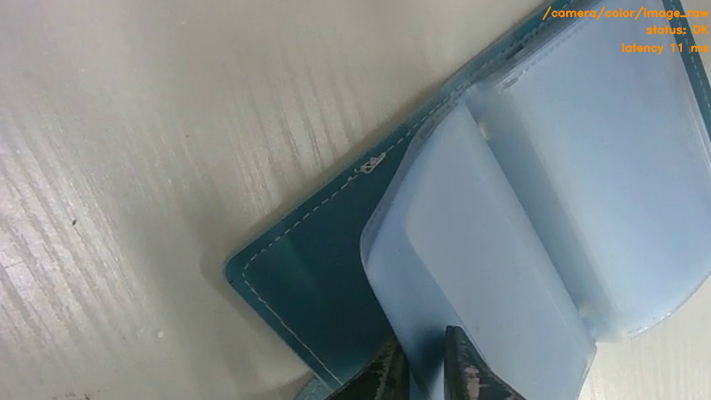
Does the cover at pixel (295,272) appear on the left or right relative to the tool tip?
left
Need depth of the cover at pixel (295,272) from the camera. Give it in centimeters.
13.7
